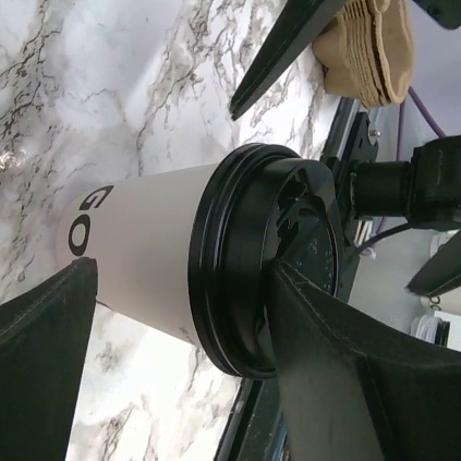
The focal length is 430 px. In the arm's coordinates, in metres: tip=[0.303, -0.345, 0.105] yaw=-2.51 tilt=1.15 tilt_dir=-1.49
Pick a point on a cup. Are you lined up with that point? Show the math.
Cup: pixel (184, 243)
Spot straight below the gripper: (177, 267)
Offset right in the picture ≈ -0.005 m
Offset up in the picture ≈ 0.009 m
Picture right, in the arm's axes = (cos(yaw), sin(yaw)) = (cos(-2.51), sin(-2.51)) = (-0.807, -0.590)
Picture up, in the arm's axes = (-sin(yaw), cos(yaw)) = (0.590, -0.807)
Move = offset right × picture right + offset up × picture up = -0.005 × (-0.807, -0.590) + 0.009 × (0.590, -0.807) = (0.009, -0.004) m
Target = tip + move = (0.303, -0.345) + (0.009, -0.004) = (0.312, -0.349) m
Distance to move = √(0.009² + (-0.004)²) = 0.010 m
Lined up (within 0.02 m)? 0.010 < 0.02, so yes
